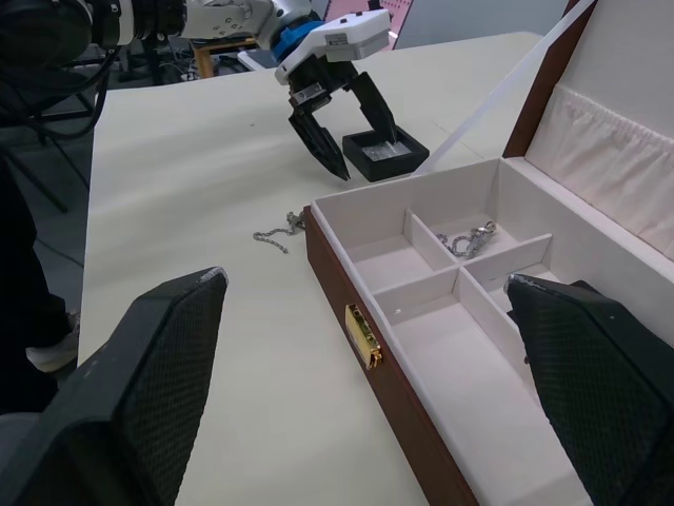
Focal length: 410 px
- Distance of pixel column 510, row 371 relative to pixel column 669, row 144?
[A] 0.164 metres
[B] 0.077 metres
[C] 0.036 metres
- A
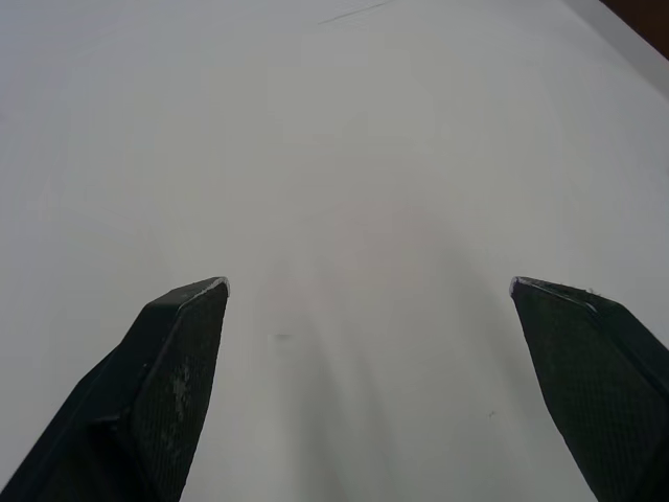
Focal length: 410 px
- Distance of pixel column 320, row 260 relative to pixel column 577, row 425?
[A] 0.134 metres
[B] 0.273 metres
[C] 0.557 metres
[D] 1.136 metres
- A
